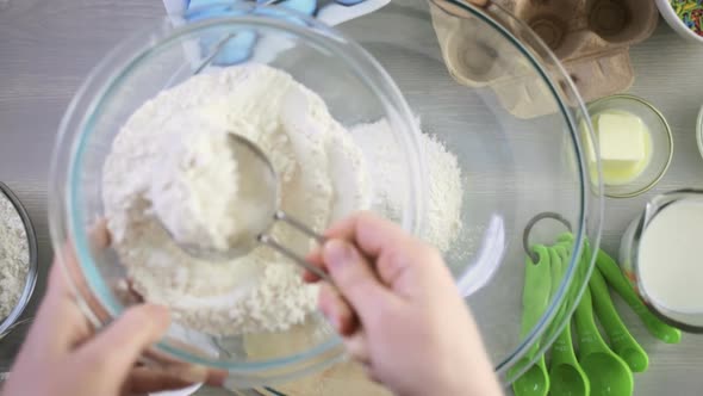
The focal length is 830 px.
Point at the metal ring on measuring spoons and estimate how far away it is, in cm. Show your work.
Location: (533, 224)
Edge pixels: (523, 247), (558, 214)
Size in pixels = √((558 − 523)² + (247 − 214)²) = 48 px
Real size ≈ 3.4 cm
Depth = focal length × real size / size in pixels = 830 × 3.4 / 48 = 58.8 cm
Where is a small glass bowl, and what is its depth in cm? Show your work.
Location: (654, 135)
Edge pixels: (630, 96), (648, 190)
Size in pixels = √((648 − 630)² + (190 − 96)²) = 96 px
Real size ≈ 7.4 cm
Depth = focal length × real size / size in pixels = 830 × 7.4 / 96 = 64.0 cm
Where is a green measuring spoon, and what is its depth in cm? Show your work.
Location: (616, 326)
Edge pixels: (591, 276), (640, 371)
Size in pixels = √((640 − 591)² + (371 − 276)²) = 107 px
Real size ≈ 8.1 cm
Depth = focal length × real size / size in pixels = 830 × 8.1 / 107 = 62.8 cm
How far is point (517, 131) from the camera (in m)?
0.587
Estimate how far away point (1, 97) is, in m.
0.621
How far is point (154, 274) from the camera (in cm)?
48.7
